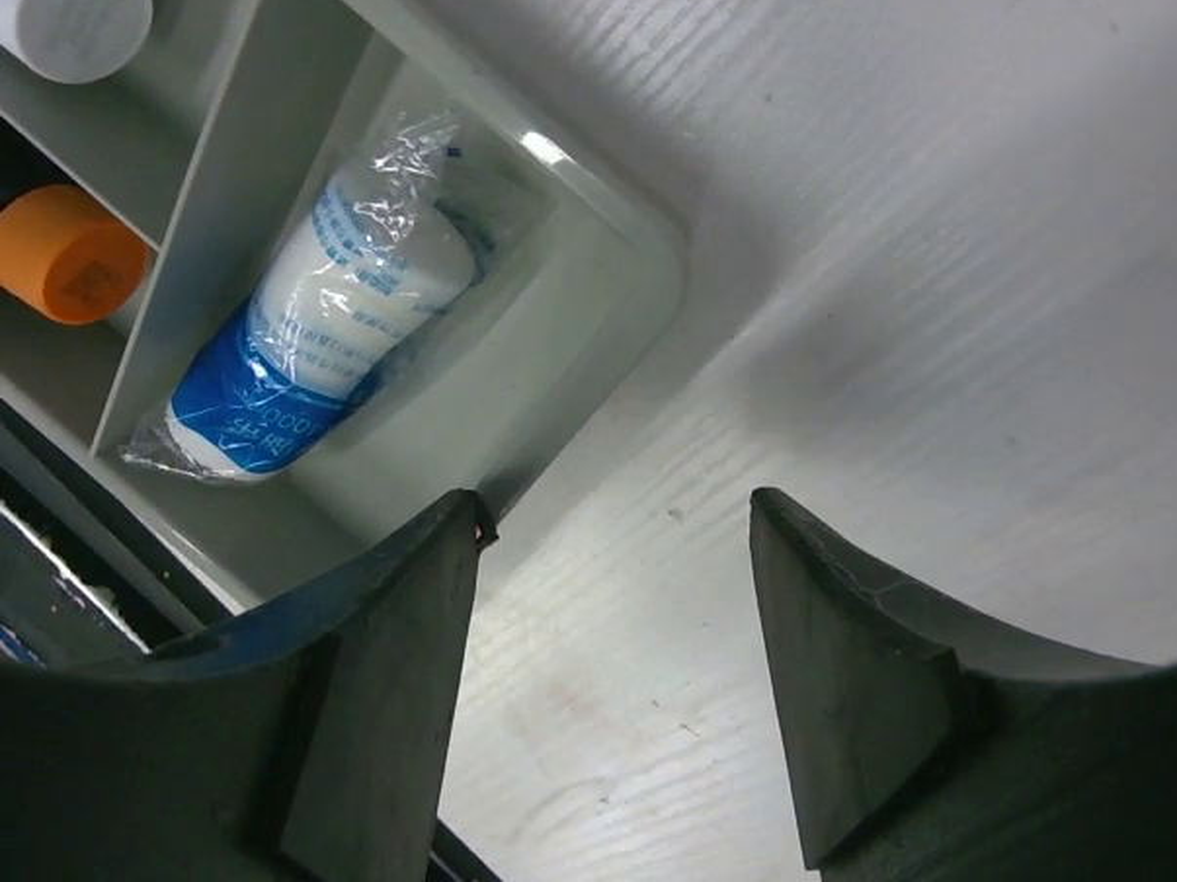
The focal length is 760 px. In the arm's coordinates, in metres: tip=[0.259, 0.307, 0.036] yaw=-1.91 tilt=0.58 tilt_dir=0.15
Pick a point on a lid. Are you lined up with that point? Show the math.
Lid: pixel (71, 262)
Going straight down, the gripper lands at: (650, 449)
Error right in the image ≈ -0.125 m
Error up in the image ≈ 0.041 m
Image right, in the arm's axes = (cos(yaw), sin(yaw)) = (cos(-1.91), sin(-1.91)) = (-0.333, -0.943)
Image up, in the arm's axes = (-sin(yaw), cos(yaw)) = (0.943, -0.333)
Move = error right · image right + error up · image up = -0.125 · (-0.333, -0.943) + 0.041 · (0.943, -0.333) = (0.080, 0.104) m
Goal = tip + move = (0.259, 0.307) + (0.080, 0.104) = (0.339, 0.411) m
Length of the move = √(0.080² + 0.104²) = 0.131 m
Lined up (within 0.02 m)? 0.131 ≥ 0.02, so no
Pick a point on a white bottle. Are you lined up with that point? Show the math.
White bottle: pixel (75, 2)
Going straight down, the gripper lands at: (650, 449)
Error right in the image ≈ -0.108 m
Error up in the image ≈ 0.091 m
Image right, in the arm's axes = (cos(yaw), sin(yaw)) = (cos(-1.91), sin(-1.91)) = (-0.333, -0.943)
Image up, in the arm's axes = (-sin(yaw), cos(yaw)) = (0.943, -0.333)
Move = error right · image right + error up · image up = -0.108 · (-0.333, -0.943) + 0.091 · (0.943, -0.333) = (0.122, 0.072) m
Goal = tip + move = (0.259, 0.307) + (0.122, 0.072) = (0.381, 0.379) m
Length of the move = √(0.122² + 0.072²) = 0.142 m
Lined up (within 0.02 m)? 0.142 ≥ 0.02, so no
